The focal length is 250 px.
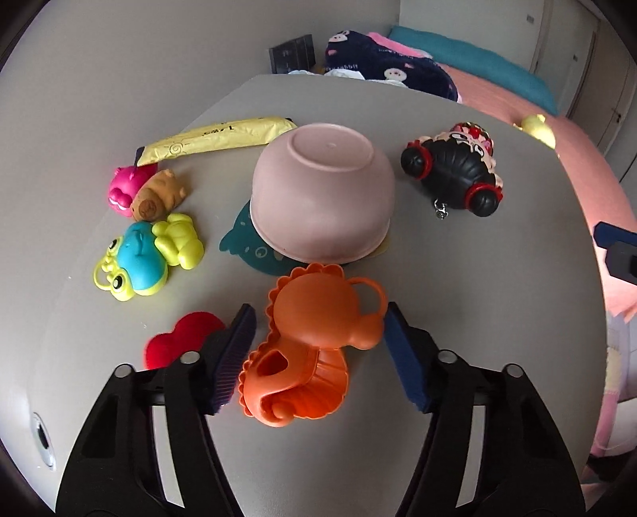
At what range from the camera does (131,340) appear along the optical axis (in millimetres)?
118

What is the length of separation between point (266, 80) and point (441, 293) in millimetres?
371

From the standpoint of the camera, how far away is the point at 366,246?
0.130 metres

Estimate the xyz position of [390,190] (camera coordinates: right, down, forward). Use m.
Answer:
(0.037, -0.033, 0.122)

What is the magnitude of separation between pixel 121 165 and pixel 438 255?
0.295 metres

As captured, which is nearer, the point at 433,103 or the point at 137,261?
the point at 137,261

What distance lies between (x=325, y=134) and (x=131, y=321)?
0.557 feet

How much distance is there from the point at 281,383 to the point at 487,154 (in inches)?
6.87

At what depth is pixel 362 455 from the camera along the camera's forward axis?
3.46 inches

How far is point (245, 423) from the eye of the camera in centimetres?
9.8

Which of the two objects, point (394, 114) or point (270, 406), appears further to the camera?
point (394, 114)

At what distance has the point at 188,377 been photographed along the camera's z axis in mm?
61

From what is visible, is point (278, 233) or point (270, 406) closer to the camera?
point (270, 406)

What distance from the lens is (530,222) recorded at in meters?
0.152

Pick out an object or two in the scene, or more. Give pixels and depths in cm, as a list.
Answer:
- long yellow wrapper [214,137]: 16.5 cm
- teal fish-shaped paper [243,251]: 14.7 cm
- red heart [179,337]: 9.9 cm
- pink bowl [323,198]: 10.7 cm
- orange plastic toy [319,341]: 9.4 cm
- grey table [497,317]: 11.8 cm

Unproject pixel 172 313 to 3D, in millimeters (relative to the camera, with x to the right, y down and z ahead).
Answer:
(-90, 37, 127)

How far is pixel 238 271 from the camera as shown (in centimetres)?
14.1

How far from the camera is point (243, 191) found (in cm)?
17.4
